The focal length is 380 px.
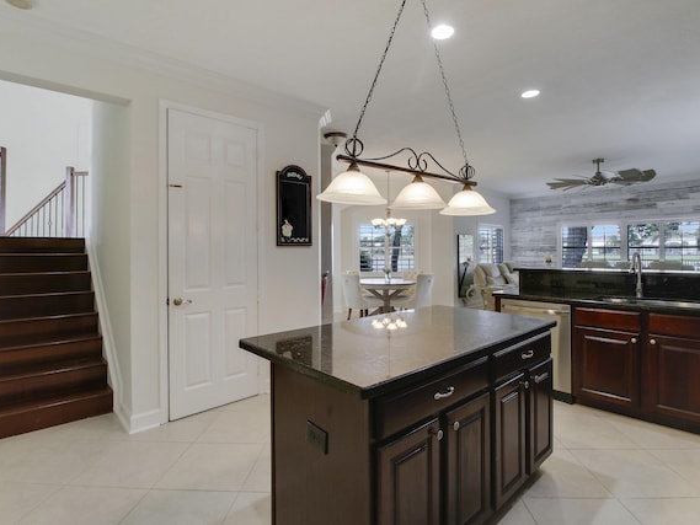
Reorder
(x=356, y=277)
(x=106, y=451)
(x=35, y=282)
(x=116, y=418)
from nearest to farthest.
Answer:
1. (x=106, y=451)
2. (x=116, y=418)
3. (x=35, y=282)
4. (x=356, y=277)

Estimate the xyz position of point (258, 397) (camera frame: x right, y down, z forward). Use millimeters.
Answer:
(-798, 1183, 3309)

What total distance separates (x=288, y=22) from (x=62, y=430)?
10.5 feet

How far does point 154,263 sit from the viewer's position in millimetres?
2754

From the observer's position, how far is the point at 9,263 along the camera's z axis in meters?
3.77

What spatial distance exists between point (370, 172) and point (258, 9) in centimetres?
462

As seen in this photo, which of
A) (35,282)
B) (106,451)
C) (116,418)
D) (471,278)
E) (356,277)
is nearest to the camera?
(106,451)

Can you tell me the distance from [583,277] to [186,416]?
12.1 feet

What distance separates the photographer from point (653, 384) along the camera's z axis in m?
2.79

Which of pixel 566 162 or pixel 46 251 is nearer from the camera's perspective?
pixel 46 251

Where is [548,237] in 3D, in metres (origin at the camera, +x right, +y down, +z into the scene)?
(4.86, -0.60, 9.38)

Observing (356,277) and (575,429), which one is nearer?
(575,429)

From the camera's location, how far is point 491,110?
152 inches

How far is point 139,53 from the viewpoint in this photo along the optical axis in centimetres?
260

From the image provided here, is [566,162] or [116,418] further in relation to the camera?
[566,162]

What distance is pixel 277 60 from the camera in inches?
109

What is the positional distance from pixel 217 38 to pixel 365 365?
7.68 ft

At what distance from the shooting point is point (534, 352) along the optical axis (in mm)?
2035

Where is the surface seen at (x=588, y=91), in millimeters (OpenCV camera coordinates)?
(2135, -1531, 3424)

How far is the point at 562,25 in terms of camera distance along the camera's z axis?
93.4 inches

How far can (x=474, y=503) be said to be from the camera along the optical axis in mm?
1597

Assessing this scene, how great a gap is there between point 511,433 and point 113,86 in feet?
10.6

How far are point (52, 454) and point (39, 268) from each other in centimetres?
232
